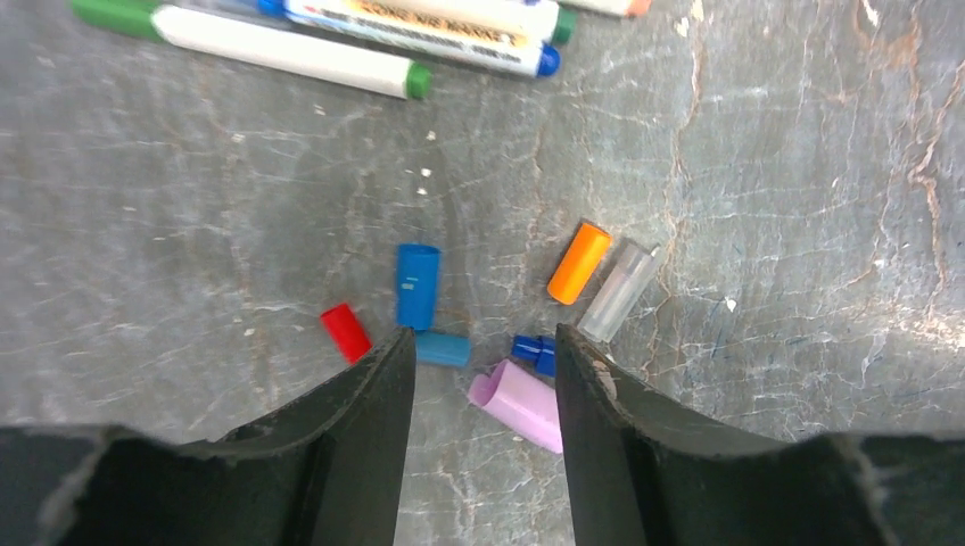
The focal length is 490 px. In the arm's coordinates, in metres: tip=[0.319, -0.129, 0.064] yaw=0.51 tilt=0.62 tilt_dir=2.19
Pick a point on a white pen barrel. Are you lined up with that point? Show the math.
White pen barrel: pixel (373, 71)
Spot straight below the gripper: (494, 287)
Gap right in the picture ≈ -0.040 m
Gap up in the picture ≈ 0.081 m
Picture right, in the arm's axes = (cos(yaw), sin(yaw)) = (cos(0.51), sin(0.51)) = (0.873, 0.488)
Picture up, in the arm's axes = (-sin(yaw), cos(yaw)) = (-0.488, 0.873)
Move = gap right × picture right + gap up × picture up = -0.040 × (0.873, 0.488) + 0.081 × (-0.488, 0.873) = (-0.074, 0.051) m
Goal = tip + move = (0.319, -0.129) + (-0.074, 0.051) = (0.245, -0.078) m
Length of the move = √((-0.074)² + 0.051²) = 0.090 m
Lined up (within 0.02 m)? 0.090 ≥ 0.02, so no
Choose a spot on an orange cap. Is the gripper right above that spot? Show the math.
Orange cap: pixel (591, 241)
Spot straight below the gripper: (494, 287)
Gap right in the picture ≈ 0.037 m
Gap up in the picture ≈ 0.021 m
Picture right, in the arm's axes = (cos(yaw), sin(yaw)) = (cos(0.51), sin(0.51)) = (0.873, 0.488)
Picture up, in the arm's axes = (-sin(yaw), cos(yaw)) = (-0.488, 0.873)
Move = gap right × picture right + gap up × picture up = 0.037 × (0.873, 0.488) + 0.021 × (-0.488, 0.873) = (0.022, 0.036) m
Goal = tip + move = (0.319, -0.129) + (0.022, 0.036) = (0.341, -0.093) m
Length of the move = √(0.022² + 0.036²) = 0.042 m
Lined up (within 0.02 m)? 0.042 ≥ 0.02, so no
